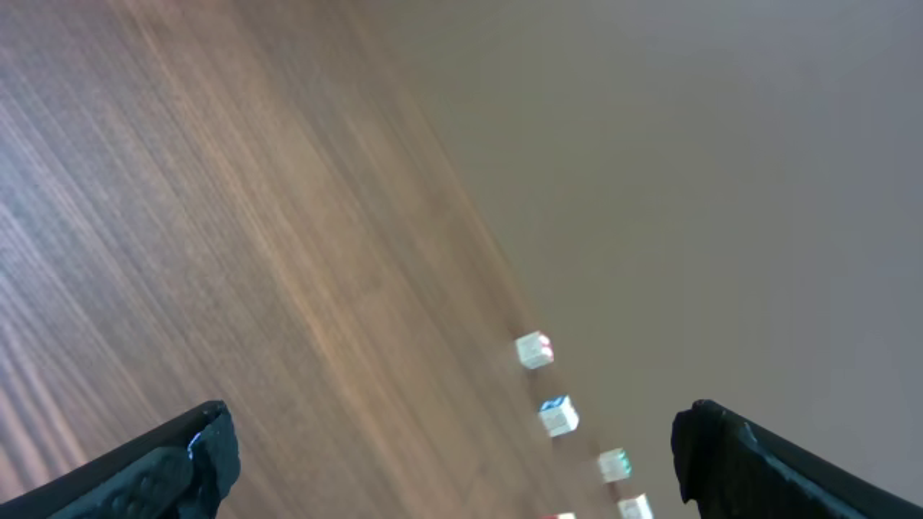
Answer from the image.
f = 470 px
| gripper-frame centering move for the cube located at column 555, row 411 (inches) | right 4, down 11 |
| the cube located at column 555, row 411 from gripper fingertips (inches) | 17 |
